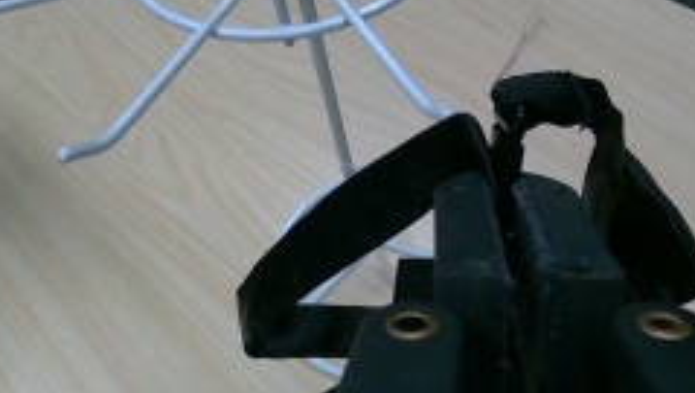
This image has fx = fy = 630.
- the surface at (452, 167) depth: 12.9cm
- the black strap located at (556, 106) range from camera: 12.2cm
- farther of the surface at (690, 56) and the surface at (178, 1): The surface at (178, 1)
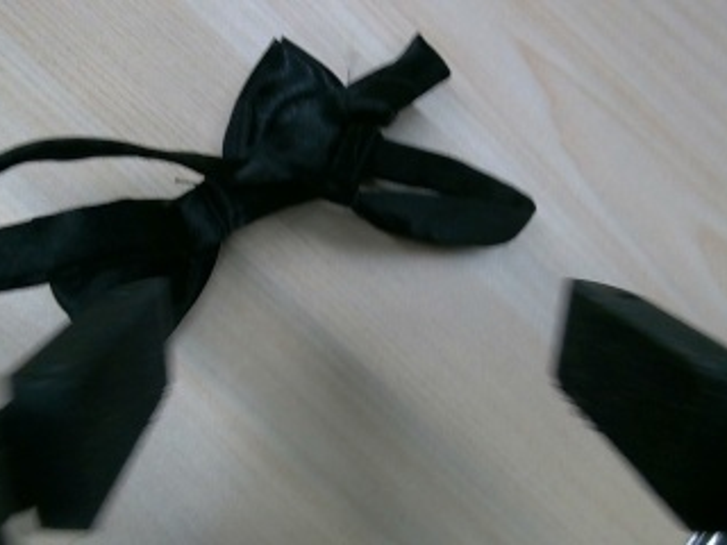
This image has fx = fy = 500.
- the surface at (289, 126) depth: 14.1cm
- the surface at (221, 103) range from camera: 14.9cm
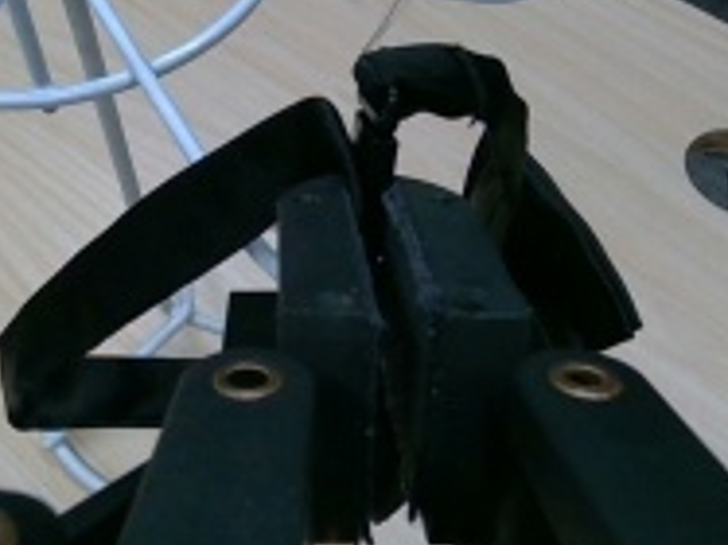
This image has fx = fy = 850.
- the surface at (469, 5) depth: 44.5cm
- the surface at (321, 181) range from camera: 12.1cm
